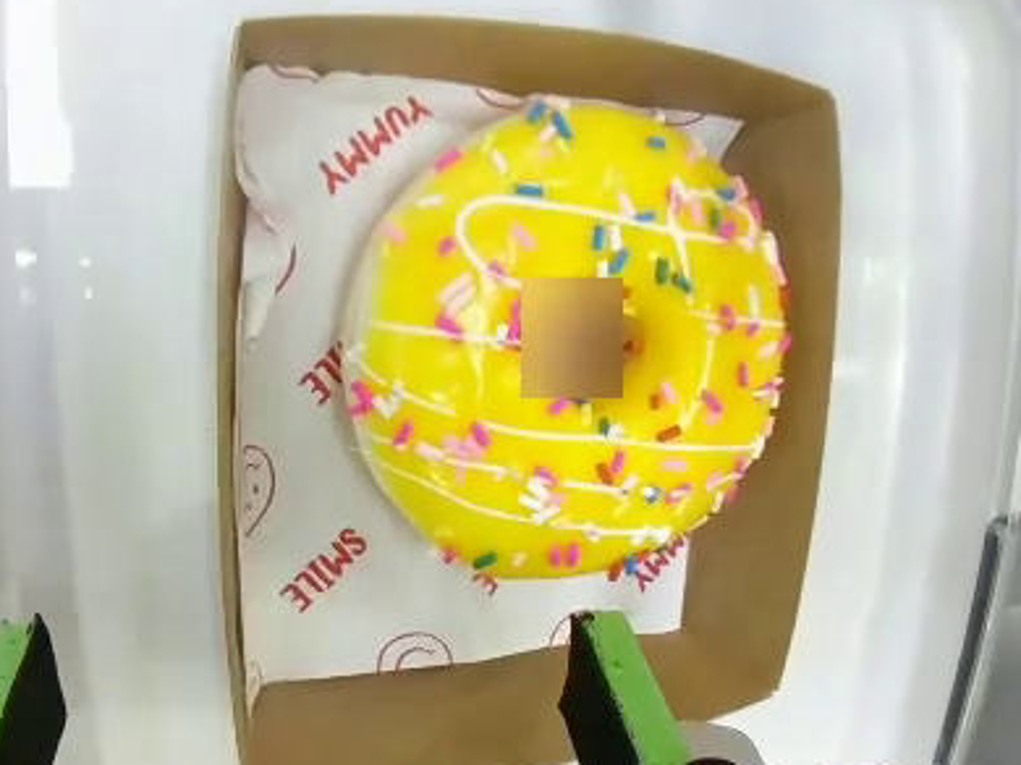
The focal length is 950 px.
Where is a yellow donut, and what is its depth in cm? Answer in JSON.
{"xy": [524, 488], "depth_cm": 16.9}
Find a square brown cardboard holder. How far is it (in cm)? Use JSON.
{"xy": [328, 740], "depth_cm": 18.7}
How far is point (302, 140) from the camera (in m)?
0.18
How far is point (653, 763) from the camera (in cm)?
9.8
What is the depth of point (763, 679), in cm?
20.4
